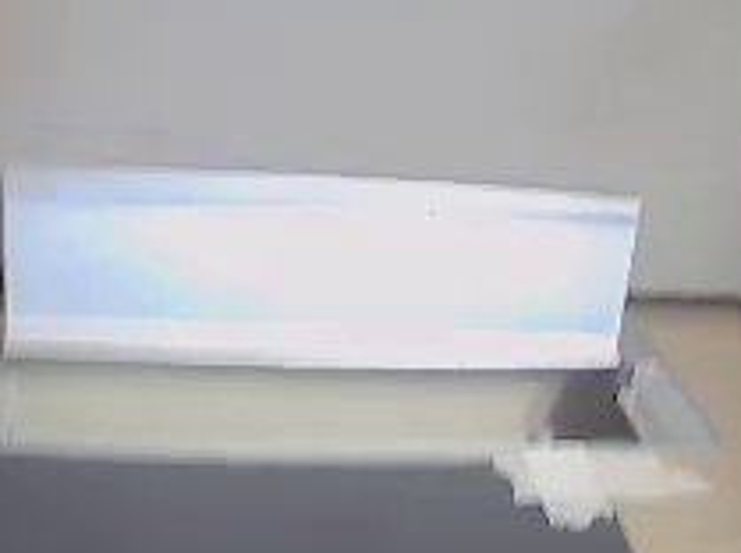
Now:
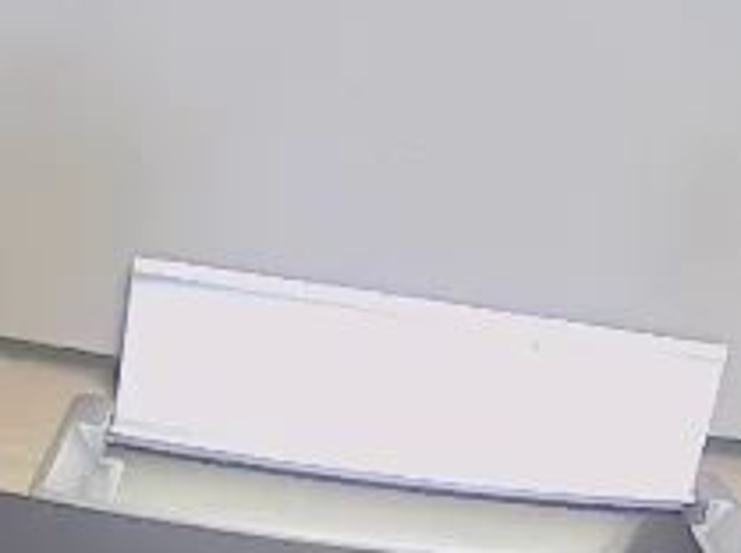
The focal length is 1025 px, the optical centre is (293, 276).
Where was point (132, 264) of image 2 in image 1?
[6, 170]
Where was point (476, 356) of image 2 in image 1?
[368, 232]
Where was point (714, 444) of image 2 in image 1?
[636, 302]
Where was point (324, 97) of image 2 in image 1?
out of view
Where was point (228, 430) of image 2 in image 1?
[121, 334]
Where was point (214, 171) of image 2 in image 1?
[77, 74]
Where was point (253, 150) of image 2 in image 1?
[114, 47]
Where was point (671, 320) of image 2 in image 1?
[576, 178]
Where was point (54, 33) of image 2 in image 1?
out of view
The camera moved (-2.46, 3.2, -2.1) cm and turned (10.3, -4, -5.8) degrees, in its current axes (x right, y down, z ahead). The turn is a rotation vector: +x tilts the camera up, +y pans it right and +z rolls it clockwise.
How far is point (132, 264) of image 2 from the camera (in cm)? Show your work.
Match in image 1: (6, 170)
Lens distortion: too large to triangulate
Depth: about 50.7 cm
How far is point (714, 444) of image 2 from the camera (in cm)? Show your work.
Match in image 1: (636, 302)
Lens distortion: too large to triangulate
Depth: about 56.3 cm
